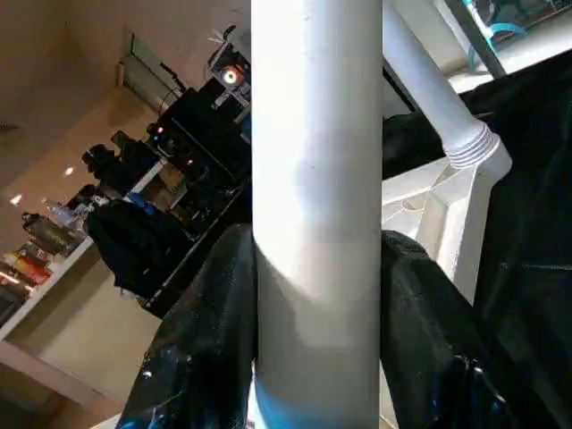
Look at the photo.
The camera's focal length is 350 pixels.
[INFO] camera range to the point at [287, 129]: 86mm
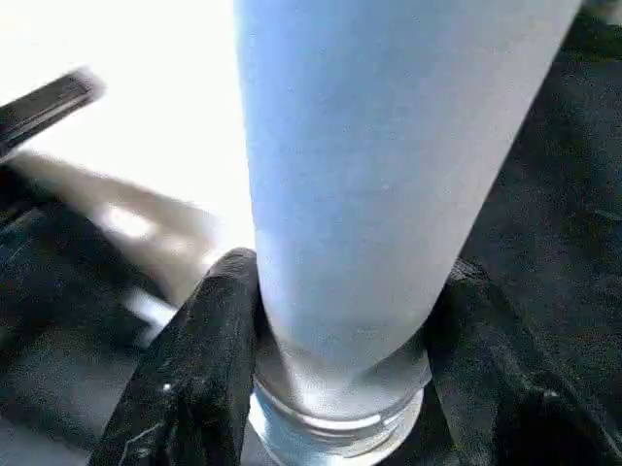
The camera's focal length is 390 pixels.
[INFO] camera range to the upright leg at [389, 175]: 52mm
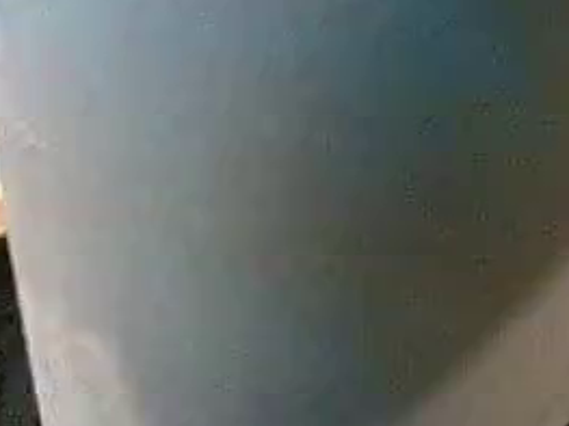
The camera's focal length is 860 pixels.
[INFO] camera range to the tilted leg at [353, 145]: 46mm
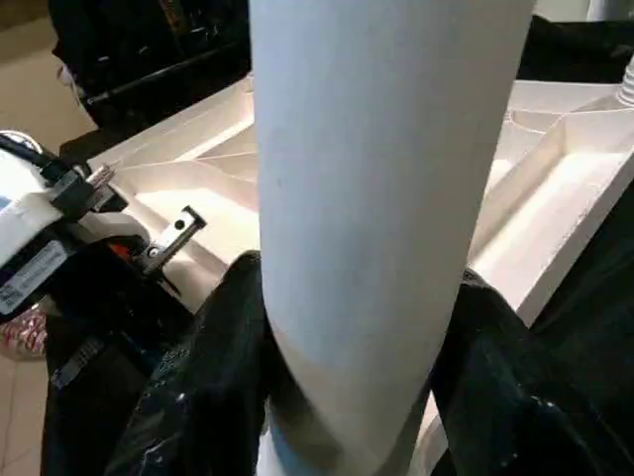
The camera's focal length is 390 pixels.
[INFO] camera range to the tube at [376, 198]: 50mm
